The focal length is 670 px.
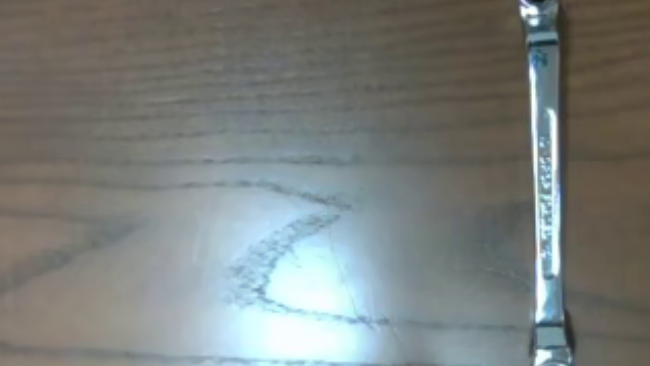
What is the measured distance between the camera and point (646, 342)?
0.826 feet

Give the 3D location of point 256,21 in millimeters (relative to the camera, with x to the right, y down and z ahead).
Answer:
(-23, -56, 244)

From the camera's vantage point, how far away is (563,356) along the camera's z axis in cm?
25.0

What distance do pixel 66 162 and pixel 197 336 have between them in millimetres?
87

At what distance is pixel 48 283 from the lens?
11.53 inches

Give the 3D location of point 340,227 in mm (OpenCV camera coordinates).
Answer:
(7, 18, 262)

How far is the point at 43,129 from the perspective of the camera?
0.271 metres

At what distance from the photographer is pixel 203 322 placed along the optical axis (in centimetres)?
28.6

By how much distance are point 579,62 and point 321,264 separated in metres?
0.124

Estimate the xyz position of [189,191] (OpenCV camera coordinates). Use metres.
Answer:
(-0.052, 0.004, 0.268)

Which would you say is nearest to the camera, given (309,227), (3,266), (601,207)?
(601,207)

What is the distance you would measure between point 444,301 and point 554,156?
0.074m

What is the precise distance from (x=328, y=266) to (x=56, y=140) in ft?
0.376

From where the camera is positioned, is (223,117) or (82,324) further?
(82,324)

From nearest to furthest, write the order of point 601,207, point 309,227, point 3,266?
point 601,207, point 309,227, point 3,266

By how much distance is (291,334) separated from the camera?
11.04 inches

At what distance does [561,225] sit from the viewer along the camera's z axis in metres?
0.244

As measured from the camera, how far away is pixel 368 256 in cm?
26.3

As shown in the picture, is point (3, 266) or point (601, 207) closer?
point (601, 207)

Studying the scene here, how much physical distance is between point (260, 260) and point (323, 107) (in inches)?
2.70

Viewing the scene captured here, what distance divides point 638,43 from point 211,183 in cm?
16.4

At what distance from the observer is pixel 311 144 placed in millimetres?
254
